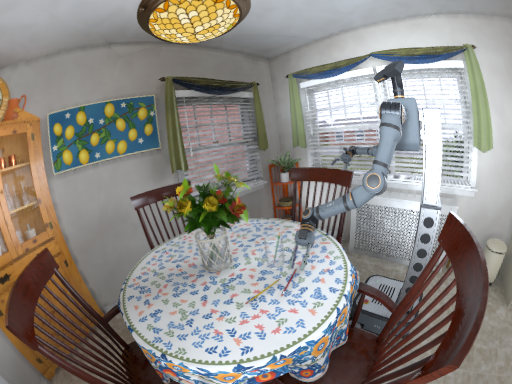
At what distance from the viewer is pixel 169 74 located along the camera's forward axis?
1.568 meters

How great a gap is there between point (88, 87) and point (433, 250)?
11.132 ft

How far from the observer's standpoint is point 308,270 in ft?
2.460

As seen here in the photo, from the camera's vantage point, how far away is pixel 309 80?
2059 millimetres

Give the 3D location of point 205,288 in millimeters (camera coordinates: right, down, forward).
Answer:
(-199, 381, 714)

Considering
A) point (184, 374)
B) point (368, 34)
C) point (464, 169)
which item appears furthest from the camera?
point (368, 34)

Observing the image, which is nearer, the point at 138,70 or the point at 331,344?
the point at 331,344

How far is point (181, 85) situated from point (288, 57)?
4.748ft

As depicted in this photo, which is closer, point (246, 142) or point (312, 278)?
point (312, 278)

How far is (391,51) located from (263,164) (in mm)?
1955

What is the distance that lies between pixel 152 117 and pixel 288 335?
5.900 ft

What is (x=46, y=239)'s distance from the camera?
0.876 metres

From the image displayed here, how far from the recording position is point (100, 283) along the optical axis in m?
1.299

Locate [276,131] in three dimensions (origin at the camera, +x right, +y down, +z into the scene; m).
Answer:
(0.276, -0.815, 2.613)

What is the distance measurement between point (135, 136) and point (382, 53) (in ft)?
7.624

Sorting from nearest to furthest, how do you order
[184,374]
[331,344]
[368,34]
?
1. [184,374]
2. [331,344]
3. [368,34]

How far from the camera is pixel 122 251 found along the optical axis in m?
1.459

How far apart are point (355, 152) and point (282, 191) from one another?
141.7cm

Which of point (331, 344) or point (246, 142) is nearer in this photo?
point (331, 344)

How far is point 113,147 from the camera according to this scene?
1.324m

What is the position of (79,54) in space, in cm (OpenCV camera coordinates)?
(-150.8, -117.5, 94.0)

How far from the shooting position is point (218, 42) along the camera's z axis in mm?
1701

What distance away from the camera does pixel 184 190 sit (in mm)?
724
